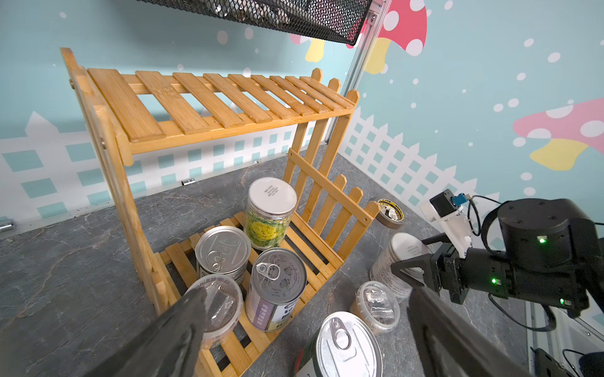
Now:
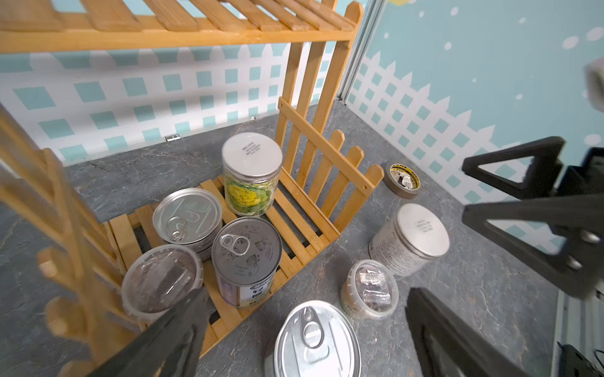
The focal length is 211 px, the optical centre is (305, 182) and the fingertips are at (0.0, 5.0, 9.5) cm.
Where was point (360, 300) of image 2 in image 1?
[370, 315]
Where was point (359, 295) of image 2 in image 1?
[368, 311]
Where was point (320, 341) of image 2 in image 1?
[348, 343]
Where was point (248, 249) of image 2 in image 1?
[279, 274]
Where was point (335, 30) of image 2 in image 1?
[342, 109]
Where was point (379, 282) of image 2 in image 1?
[382, 300]
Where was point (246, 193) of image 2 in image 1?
[267, 228]
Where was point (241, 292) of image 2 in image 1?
[276, 312]
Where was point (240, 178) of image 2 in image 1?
[265, 215]
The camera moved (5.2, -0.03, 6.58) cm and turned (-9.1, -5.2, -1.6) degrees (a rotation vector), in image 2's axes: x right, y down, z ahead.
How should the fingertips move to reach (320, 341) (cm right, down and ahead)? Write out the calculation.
Same point in image 1: (348, 343)
Lens distortion: small
With the camera's turn undone = (348, 343) rotated by (9.1, 5.2, 1.6) degrees = (359, 299)
Shift in y = 299 - 341 = -42 px
Pixels from centre = 299 - 182 = 117 px
Depth = (focal length * move down - pixels from centre * move ahead) / shift = (211 * (-0.03) - 117 * 6.58) / (-42) = (-6.33 - 769.86) / (-42) = -776.19 / (-42) = 18.5 cm
Right of the camera ≈ 1.3 cm
Down from the camera ≈ 13.0 cm
From the fingertips = (right, down, depth) - fingertips = (1.3, 13.0, 18.5) - (0.0, 5.0, 9.5) = (1.3, 8.0, 9.0) cm
Between the fingers? no
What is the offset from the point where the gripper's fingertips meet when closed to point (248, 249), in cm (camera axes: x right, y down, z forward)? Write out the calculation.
Same point in image 1: (279, 274)
Lens distortion: small
With the camera's turn undone = (279, 274) rotated by (9.1, 5.2, 1.6) degrees = (297, 235)
Shift in x = 297 - 248 = 49 px
Pixels from centre = 297 - 305 = -8 px
Depth = (focal length * move right - pixels from centre * move ahead) / shift = (211 * 5.2 - (-8) * 6.58) / 49 = (1097.2 - (-52.64)) / 49 = 1149.84 / 49 = 23.5 cm
Right of the camera ≈ -6.4 cm
Down from the camera ≈ 6.9 cm
From the fingertips = (right, down, depth) - fingertips = (-6.4, 6.9, 23.5) - (0.0, 5.0, 9.5) = (-6.4, 1.9, 14.0) cm
Between the fingers? no
